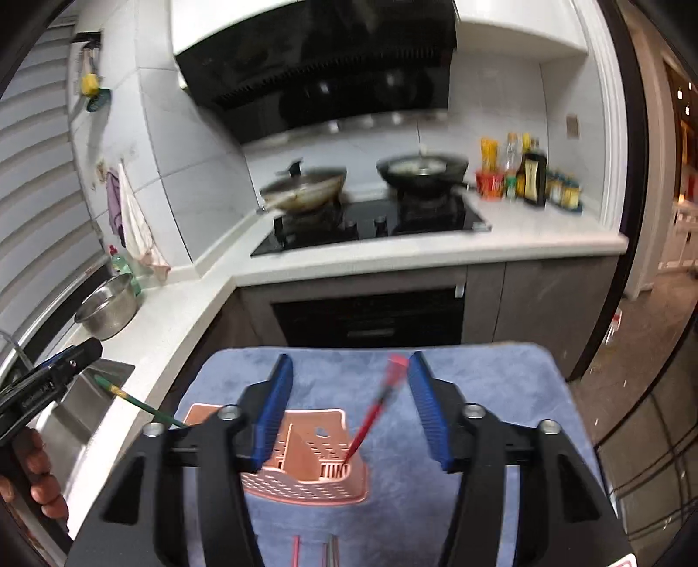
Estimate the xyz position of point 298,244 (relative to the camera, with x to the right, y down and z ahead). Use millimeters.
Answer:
(-167, -155, 839)

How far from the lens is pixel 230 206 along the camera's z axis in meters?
0.984

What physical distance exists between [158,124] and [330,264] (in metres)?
0.708

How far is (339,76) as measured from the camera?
2.407 ft

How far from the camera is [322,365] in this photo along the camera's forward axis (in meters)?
0.483

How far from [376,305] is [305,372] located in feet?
1.216

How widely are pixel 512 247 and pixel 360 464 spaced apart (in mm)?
638

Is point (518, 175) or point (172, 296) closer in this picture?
point (172, 296)

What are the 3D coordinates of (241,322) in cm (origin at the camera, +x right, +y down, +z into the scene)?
(-34.7, 9.3, 81.0)

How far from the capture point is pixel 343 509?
25.6 centimetres

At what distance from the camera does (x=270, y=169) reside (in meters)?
1.128

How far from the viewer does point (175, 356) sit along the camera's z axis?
1.622 feet

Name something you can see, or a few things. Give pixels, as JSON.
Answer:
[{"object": "red chopstick", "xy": [371, 415]}]

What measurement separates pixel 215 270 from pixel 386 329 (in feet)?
1.955

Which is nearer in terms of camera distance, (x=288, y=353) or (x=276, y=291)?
(x=288, y=353)

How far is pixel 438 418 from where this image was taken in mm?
75

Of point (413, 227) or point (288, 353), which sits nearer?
point (288, 353)

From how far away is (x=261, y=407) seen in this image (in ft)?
0.258
